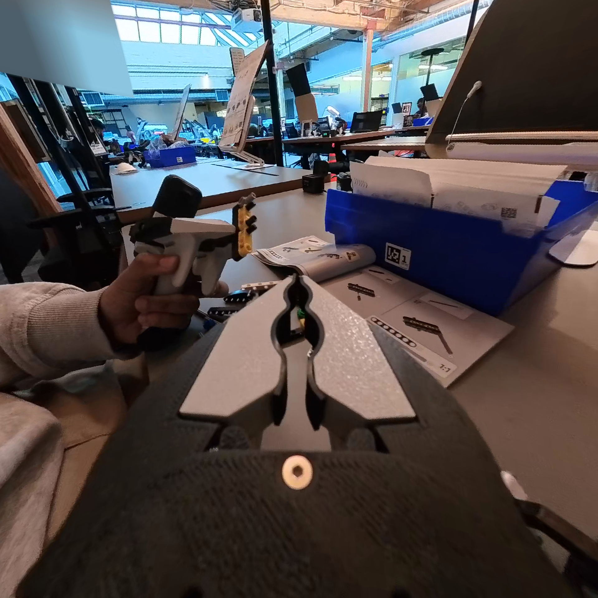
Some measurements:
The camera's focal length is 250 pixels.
Q1. depth of the open instruction booklet at pixel (404, 310)
Answer in millimeters. A rough figure will do. Leave out the unit.
A1. 288

Q2. Is the blue bin at pixel (453, 258) in front of the spot at (67, 276), as seen from the camera?
A2. yes

Q3. Give the depth of the spot at (257, 264) relative to the camera. Answer in millimeters. A rough figure will do. Leave out the unit.
A3. 430

Q4. I'm trying to figure out if the spot at (386, 306) or the table at pixel (533, 404) is closer to the camera. Which?
A4. table at pixel (533, 404)

Q5. Which is the far one, the spot at (300, 7) or the spot at (568, 288)?
A5. spot at (300, 7)

Q6. The spot at (297, 258) is how far from the camera? Answer in millimeters. A rough figure will do. Leave out the unit.
A6. 404

